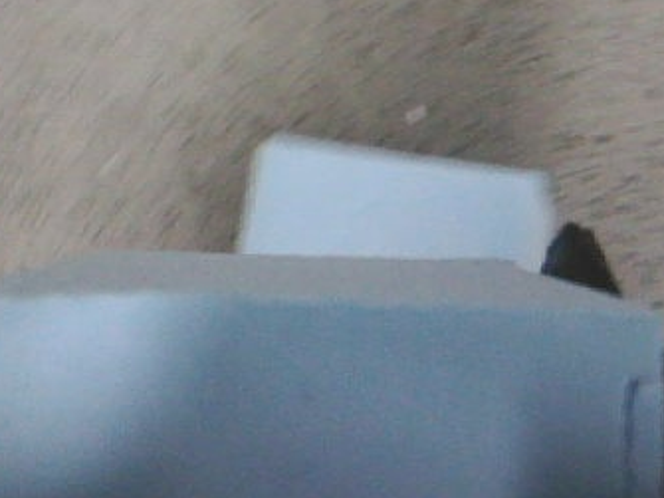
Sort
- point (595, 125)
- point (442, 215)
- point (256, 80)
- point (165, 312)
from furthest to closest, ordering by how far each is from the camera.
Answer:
point (256, 80) → point (595, 125) → point (442, 215) → point (165, 312)

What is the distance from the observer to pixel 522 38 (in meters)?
0.256

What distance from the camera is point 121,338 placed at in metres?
0.080

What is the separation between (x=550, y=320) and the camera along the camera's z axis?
82 mm

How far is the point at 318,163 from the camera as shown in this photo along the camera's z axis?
0.204 m

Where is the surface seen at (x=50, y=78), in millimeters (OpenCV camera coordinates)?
(-86, -52, 294)

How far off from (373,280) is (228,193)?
0.181 meters

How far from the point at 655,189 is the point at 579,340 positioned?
172mm

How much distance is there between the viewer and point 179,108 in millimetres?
281

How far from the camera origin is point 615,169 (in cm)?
24.6

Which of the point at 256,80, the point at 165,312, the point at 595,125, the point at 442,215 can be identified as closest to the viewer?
the point at 165,312

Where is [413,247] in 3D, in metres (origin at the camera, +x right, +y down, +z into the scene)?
(0.016, 0.000, 0.196)

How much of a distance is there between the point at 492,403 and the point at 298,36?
206 millimetres

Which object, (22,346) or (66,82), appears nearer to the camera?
(22,346)

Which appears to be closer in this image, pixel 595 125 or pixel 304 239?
pixel 304 239

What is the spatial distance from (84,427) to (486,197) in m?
0.126

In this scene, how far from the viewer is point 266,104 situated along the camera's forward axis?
274mm

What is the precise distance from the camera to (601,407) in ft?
0.275

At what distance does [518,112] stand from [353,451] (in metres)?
0.187

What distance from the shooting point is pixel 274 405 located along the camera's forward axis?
80mm

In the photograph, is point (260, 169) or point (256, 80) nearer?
point (260, 169)

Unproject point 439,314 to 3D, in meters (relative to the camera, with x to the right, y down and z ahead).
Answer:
(0.009, 0.005, 0.081)
